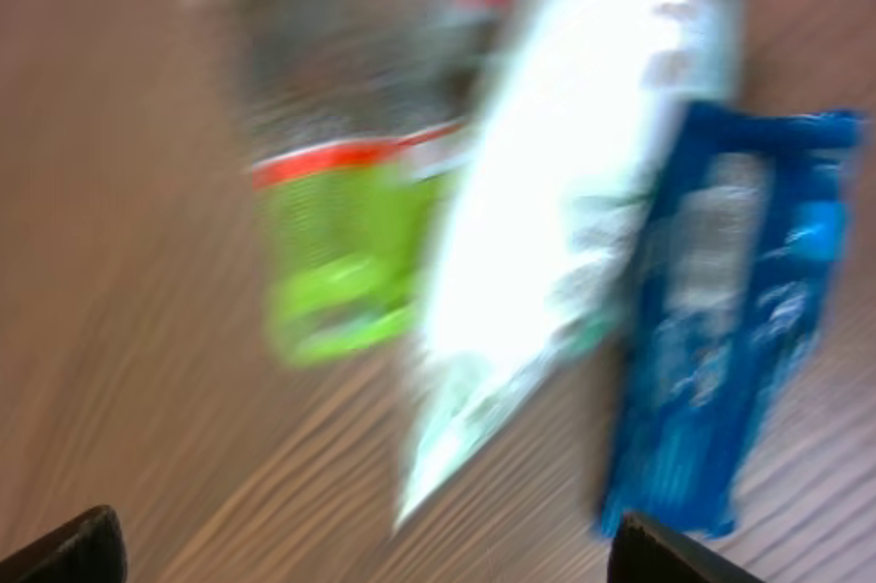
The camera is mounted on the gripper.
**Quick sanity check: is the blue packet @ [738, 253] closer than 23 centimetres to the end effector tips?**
Yes.

